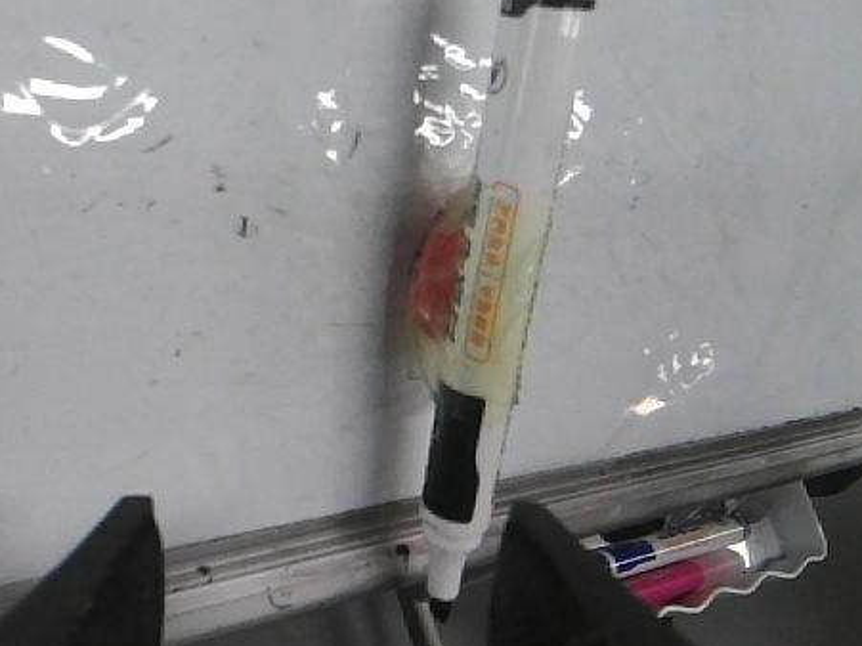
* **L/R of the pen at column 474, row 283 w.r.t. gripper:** right
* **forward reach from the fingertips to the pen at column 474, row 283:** 64 millimetres
